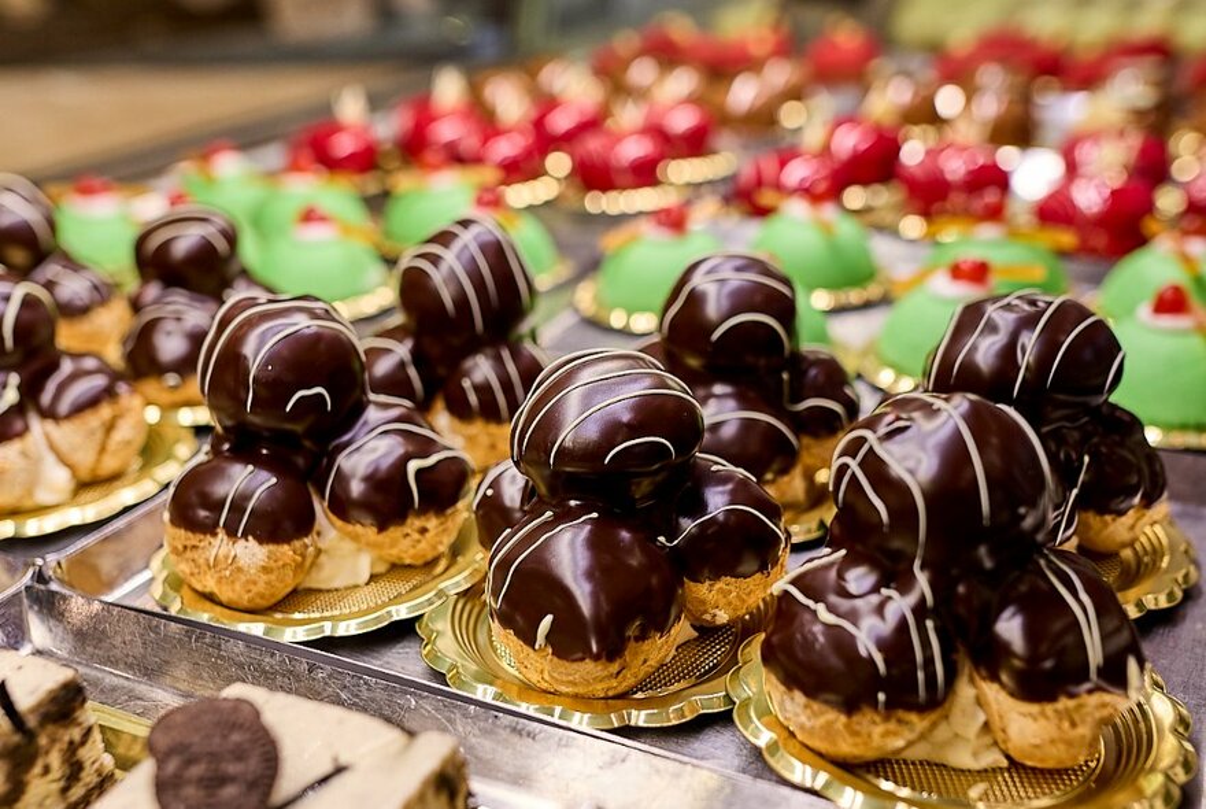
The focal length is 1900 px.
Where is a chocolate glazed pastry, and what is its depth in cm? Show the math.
Pixel: (943, 487)
Edges: (833, 468), (1050, 503)
Size in pixels = sqrt((1050 - 833)^2 + (503 - 468)^2) = 220 px
True size: about 5.1 cm
Distance from the camera = focal length * true size / size in pixels = 1900 * 5.1 / 220 = 44.0 cm
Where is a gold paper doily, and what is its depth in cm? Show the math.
Pixel: (635, 708)
Edges: (424, 656), (722, 686)
Size in pixels = sqrt((722 - 424)^2 + (686 - 656)^2) = 300 px
True size: about 7.9 cm
Distance from the camera = focal length * true size / size in pixels = 1900 * 7.9 / 300 = 50.0 cm
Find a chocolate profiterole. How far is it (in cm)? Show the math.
Pixel: (757, 375)
Edges: (699, 259), (817, 501)
Size in pixels = sqrt((817 - 699)^2 + (501 - 259)^2) = 269 px
True size: about 7.9 cm
Distance from the camera = focal length * true size / size in pixels = 1900 * 7.9 / 269 = 55.8 cm
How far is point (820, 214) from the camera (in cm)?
78.9
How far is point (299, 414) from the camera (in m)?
0.521
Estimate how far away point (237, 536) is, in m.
0.521
